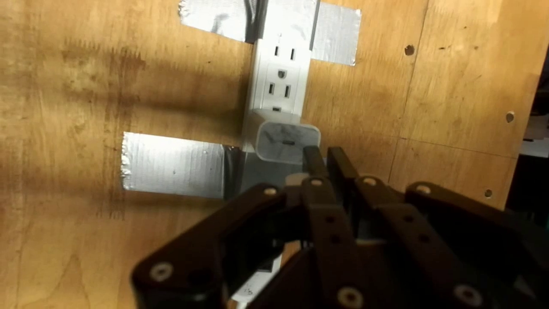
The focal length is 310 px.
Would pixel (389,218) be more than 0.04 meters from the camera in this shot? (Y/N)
Y

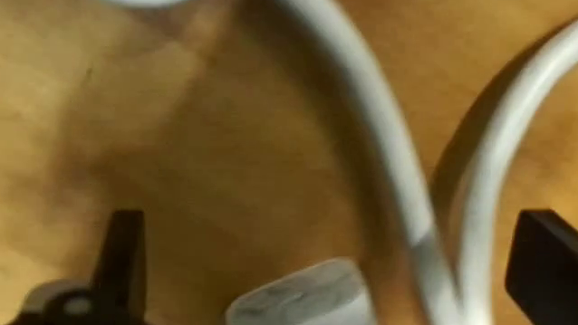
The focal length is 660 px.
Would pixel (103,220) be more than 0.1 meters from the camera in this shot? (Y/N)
Y

